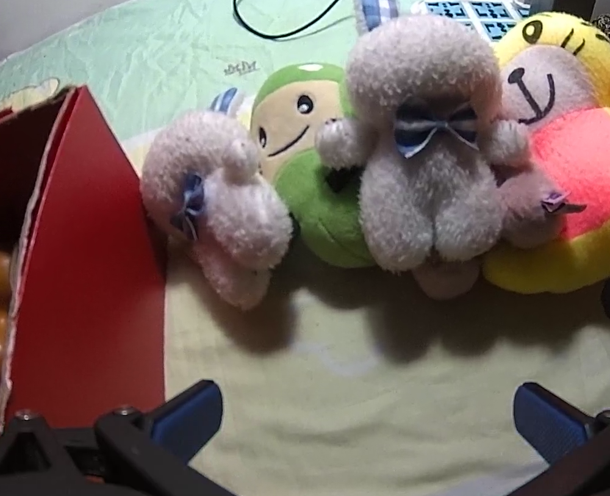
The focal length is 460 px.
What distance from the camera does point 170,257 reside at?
0.955 ft

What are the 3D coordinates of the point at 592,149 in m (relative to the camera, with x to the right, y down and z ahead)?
(0.145, -0.053, 0.196)

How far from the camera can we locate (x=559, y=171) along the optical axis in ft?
0.683

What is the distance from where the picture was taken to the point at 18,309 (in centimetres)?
13.4

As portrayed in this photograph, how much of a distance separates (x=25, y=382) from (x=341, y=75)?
0.744 ft

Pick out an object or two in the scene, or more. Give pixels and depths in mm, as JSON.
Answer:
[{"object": "big grey bunny", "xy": [423, 155], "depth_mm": 193}, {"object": "pale green sheet", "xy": [114, 47], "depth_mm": 462}, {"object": "small grey bunny", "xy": [218, 210], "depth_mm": 227}, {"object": "green toy", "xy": [310, 162], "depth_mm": 235}, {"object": "yellow tiger", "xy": [596, 174], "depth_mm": 192}, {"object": "red box", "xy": [77, 260], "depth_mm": 180}]

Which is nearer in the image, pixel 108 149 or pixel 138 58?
pixel 108 149

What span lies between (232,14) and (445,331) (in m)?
0.401

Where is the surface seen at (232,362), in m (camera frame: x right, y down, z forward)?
(-0.042, 0.063, 0.248)

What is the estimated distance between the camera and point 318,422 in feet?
0.729

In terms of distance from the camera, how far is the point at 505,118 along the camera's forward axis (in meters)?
0.238

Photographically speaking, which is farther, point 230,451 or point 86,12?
point 86,12

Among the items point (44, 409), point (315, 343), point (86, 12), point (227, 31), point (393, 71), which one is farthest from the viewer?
point (86, 12)

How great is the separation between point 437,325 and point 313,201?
0.095 m

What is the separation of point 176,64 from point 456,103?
32.2cm

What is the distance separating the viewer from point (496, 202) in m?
0.197

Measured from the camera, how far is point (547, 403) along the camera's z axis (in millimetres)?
101

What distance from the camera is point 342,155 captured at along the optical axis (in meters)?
0.214
